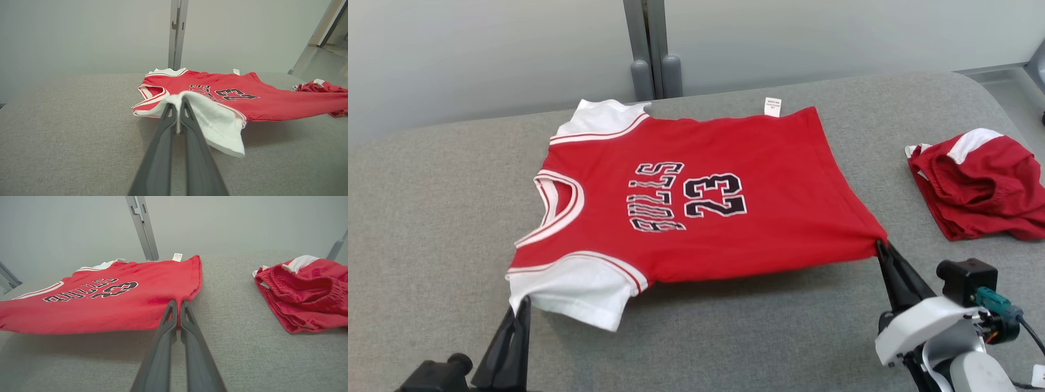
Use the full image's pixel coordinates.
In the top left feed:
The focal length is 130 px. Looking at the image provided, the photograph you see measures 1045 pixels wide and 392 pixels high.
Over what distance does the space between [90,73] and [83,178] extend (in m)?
0.645

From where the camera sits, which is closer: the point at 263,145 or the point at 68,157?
the point at 68,157

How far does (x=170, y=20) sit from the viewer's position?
64.4 centimetres

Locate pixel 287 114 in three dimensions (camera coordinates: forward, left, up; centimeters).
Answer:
(24.0, -21.2, -3.7)

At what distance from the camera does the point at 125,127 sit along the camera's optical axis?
0.271 meters

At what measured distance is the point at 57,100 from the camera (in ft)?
1.051

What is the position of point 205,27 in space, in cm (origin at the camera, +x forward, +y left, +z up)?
(70.3, -16.8, 35.6)

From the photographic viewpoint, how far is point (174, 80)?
1.366 feet

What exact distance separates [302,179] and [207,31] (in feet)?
2.306

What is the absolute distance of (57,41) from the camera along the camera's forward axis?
58.5 centimetres

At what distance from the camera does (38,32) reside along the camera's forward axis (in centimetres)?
54.6

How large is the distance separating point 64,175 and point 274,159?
0.365m

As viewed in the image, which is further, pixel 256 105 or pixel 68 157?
pixel 256 105

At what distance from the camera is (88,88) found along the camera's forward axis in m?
0.367

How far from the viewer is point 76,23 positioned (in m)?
0.562

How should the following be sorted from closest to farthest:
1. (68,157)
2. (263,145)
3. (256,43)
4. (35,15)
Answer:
1. (68,157)
2. (263,145)
3. (35,15)
4. (256,43)

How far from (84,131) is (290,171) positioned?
0.398m

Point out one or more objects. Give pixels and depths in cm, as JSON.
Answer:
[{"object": "garment", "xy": [217, 95], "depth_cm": 34.3}]
